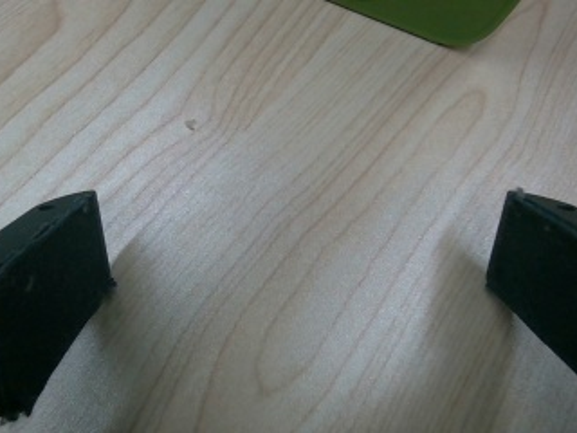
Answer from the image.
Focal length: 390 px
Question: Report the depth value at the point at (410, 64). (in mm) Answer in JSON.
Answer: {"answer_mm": 124}

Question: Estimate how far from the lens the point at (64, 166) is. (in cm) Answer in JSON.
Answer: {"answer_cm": 10.5}

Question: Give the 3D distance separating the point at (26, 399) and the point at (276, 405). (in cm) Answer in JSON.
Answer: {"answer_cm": 4.8}

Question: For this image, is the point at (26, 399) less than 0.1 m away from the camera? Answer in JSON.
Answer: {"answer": true}

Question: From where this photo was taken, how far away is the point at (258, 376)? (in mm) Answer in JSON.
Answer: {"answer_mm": 87}

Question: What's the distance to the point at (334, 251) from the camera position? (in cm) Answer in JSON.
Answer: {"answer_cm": 9.9}

